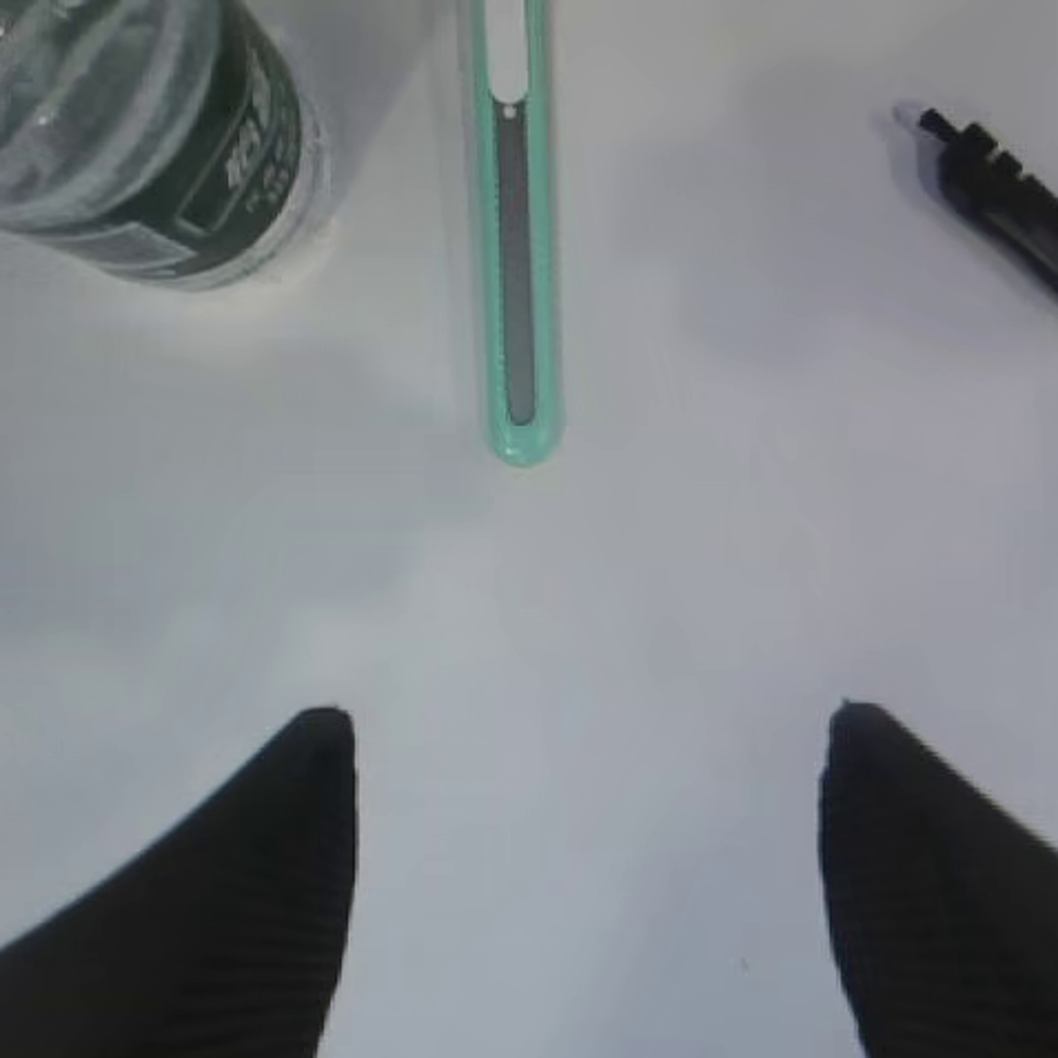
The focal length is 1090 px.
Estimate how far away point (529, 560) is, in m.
0.256
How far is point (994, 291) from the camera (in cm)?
25.2
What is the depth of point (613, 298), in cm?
25.4
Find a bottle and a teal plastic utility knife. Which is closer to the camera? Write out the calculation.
Bottle: at (134, 134), depth ≈ 15.9 cm
Teal plastic utility knife: at (509, 364), depth ≈ 25.2 cm
Comparison: 15.9 < 25.2
Closer to the camera: bottle
